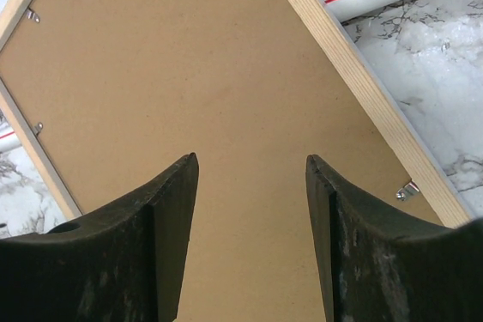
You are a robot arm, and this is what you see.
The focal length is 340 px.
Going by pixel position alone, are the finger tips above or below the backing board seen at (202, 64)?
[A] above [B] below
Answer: [B]
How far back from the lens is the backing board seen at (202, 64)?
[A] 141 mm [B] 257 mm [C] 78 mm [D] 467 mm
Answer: [B]
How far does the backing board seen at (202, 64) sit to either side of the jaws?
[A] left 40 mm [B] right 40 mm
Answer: [A]
